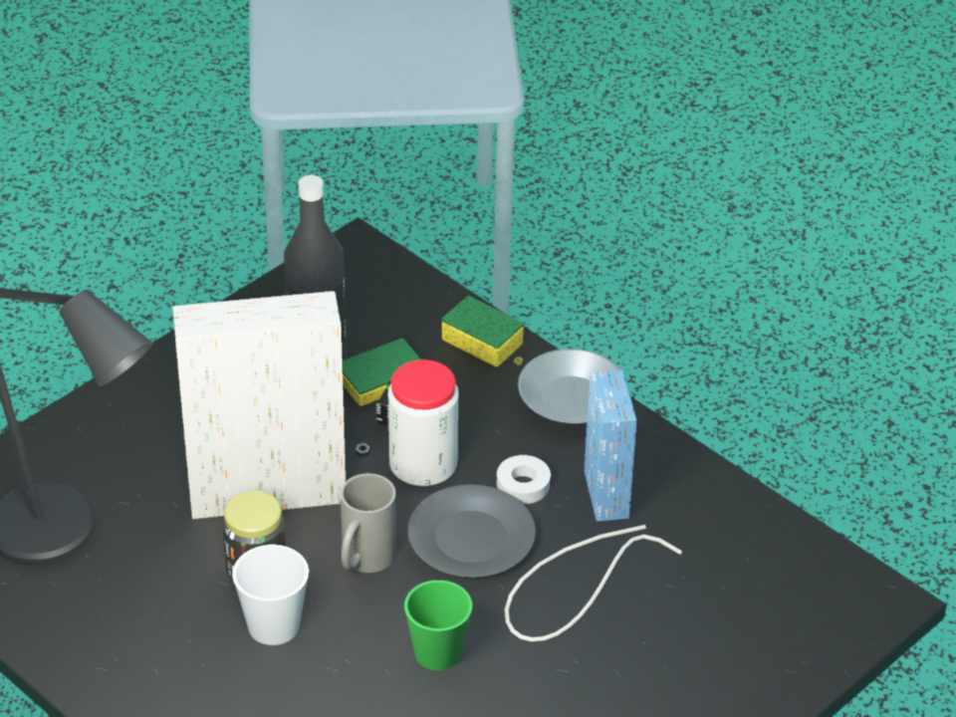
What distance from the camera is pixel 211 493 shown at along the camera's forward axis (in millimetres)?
3042

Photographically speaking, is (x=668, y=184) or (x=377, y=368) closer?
(x=377, y=368)

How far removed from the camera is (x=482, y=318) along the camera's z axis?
3.294 meters

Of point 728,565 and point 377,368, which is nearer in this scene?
point 728,565

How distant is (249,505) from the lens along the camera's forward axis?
2943 mm

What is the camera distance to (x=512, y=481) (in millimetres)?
3096

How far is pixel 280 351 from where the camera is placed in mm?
2903

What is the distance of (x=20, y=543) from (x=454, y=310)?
2.190 feet

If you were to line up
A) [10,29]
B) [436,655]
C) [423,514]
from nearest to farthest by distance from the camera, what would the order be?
[436,655]
[423,514]
[10,29]

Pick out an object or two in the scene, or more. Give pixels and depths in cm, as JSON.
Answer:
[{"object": "sponge", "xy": [482, 331], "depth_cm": 327.5}]

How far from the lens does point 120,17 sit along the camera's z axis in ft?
16.200

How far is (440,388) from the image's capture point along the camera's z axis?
3.034 m

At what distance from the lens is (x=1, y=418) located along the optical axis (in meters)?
4.085

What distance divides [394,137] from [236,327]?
5.982 feet

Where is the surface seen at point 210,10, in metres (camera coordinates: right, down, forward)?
(-0.535, -0.696, 4.960)

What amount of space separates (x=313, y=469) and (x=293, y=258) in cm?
27.9

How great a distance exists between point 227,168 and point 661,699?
6.532ft

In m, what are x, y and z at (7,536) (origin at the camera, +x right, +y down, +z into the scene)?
(-0.572, 0.216, 3.017)
